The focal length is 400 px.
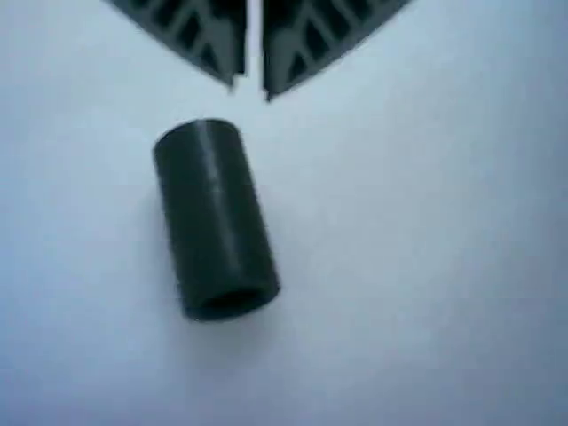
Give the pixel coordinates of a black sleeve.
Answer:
(217,217)

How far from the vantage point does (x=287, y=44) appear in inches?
3.14

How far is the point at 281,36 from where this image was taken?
0.259 ft
